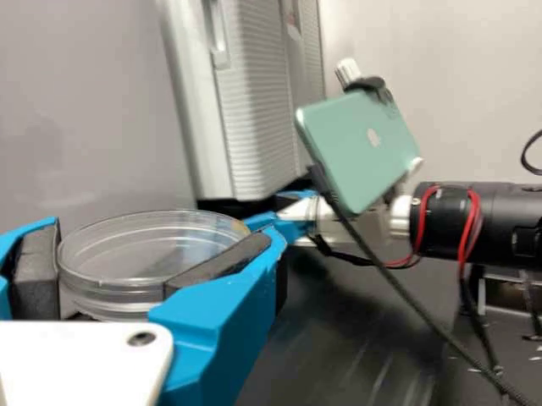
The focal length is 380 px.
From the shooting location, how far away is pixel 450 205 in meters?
0.225

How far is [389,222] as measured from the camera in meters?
0.247

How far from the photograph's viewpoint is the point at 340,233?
26.5 centimetres

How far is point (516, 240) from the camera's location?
0.206 metres

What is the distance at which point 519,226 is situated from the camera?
0.669 feet

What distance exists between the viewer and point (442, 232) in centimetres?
22.6
